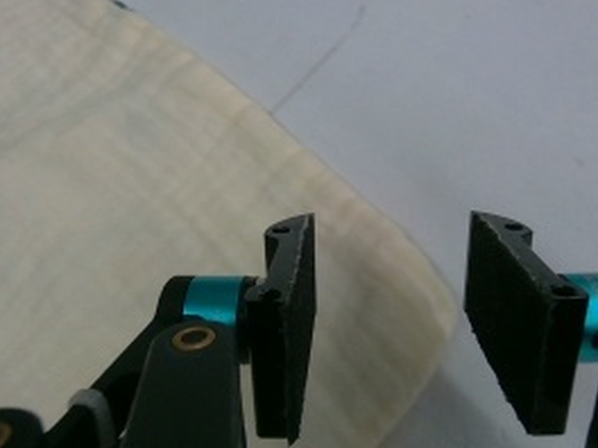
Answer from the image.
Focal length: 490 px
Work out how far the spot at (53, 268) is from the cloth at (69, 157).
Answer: ~0.039 m
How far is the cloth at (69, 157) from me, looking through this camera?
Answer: Somewhere near 0.168 m.
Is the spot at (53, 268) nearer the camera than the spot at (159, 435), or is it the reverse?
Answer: The spot at (159, 435) is the nearer one.
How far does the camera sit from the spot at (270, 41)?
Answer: Close to 0.173 m.
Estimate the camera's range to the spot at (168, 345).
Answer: I'd say 0.069 m.
